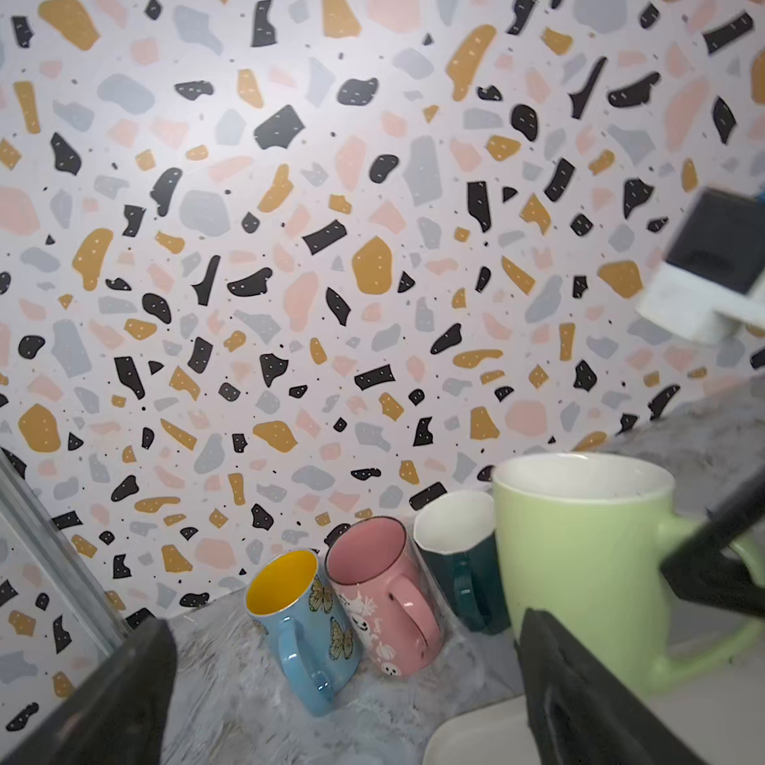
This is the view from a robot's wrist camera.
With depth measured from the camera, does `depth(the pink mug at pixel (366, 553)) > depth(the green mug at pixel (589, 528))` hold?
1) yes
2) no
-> 1
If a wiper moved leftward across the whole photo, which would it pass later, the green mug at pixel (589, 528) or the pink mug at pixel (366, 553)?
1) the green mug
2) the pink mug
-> 2
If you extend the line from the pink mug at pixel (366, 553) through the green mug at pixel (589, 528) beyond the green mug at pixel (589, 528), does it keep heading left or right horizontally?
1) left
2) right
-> 2
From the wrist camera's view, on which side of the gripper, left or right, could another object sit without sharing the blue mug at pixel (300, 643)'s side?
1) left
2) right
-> 2
